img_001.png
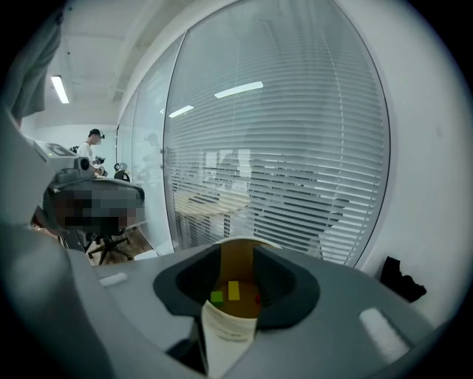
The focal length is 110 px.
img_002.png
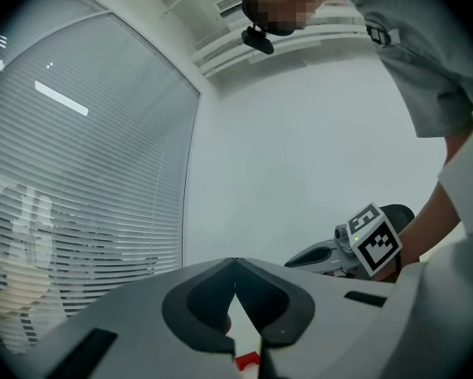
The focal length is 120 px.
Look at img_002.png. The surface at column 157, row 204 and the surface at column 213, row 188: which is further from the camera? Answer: the surface at column 213, row 188
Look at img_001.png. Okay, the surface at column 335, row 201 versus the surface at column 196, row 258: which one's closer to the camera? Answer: the surface at column 196, row 258
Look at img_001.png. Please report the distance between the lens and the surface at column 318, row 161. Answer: approx. 11.7 inches
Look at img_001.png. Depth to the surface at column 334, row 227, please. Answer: approx. 11.6 inches
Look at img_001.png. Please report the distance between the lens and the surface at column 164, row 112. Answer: approx. 23.5 inches
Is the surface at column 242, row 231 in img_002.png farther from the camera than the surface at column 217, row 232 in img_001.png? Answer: yes
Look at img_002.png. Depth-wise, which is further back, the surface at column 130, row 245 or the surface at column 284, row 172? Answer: the surface at column 284, row 172
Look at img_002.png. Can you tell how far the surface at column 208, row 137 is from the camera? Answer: approx. 35.6 inches
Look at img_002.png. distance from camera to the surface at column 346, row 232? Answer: approx. 6.7 inches
